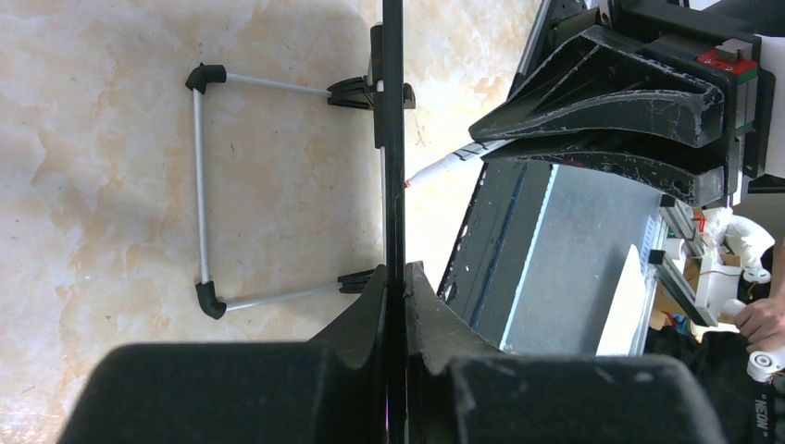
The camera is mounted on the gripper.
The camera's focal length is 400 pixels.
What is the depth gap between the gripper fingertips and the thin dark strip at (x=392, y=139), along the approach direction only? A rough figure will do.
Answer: 1 cm
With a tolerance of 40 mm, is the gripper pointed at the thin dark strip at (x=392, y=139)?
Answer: nope
